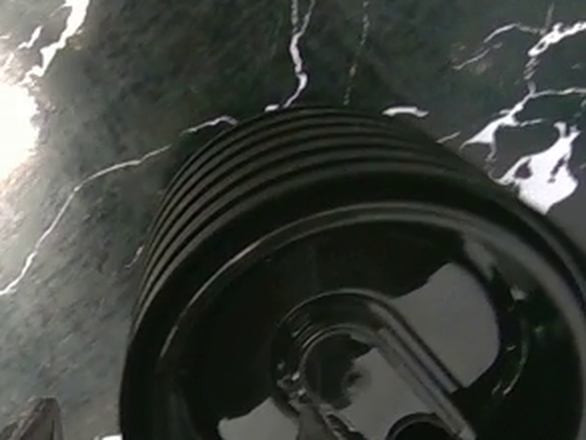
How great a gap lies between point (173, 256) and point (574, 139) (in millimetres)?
136

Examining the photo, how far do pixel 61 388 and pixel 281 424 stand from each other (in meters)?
0.091

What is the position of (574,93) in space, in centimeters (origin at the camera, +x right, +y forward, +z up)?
(7.4, 22.5, 3.3)

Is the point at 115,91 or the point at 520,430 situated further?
the point at 115,91

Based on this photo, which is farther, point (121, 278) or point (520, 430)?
point (121, 278)

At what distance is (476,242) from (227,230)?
44 mm

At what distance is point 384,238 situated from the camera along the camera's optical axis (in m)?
0.147

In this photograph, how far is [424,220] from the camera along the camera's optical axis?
0.436 ft

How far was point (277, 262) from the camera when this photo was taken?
0.143 m

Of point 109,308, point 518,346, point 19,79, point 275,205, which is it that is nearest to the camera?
point 275,205

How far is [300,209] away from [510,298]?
0.149 feet

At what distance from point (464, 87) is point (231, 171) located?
84mm

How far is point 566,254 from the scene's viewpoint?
0.449 feet

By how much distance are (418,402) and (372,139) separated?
5.3cm

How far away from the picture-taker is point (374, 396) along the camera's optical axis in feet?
0.512

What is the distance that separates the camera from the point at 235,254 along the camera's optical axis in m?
0.128

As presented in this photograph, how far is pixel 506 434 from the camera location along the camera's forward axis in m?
0.154

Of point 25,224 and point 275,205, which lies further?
point 25,224

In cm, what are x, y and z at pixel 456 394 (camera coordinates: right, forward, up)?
(3.2, 15.6, -3.4)

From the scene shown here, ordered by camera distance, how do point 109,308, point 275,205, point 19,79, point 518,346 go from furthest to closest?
point 109,308
point 19,79
point 518,346
point 275,205

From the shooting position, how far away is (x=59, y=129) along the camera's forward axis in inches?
7.89

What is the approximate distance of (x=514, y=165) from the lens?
228 millimetres

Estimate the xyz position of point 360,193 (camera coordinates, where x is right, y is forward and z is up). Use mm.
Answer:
(10, 131, 4)
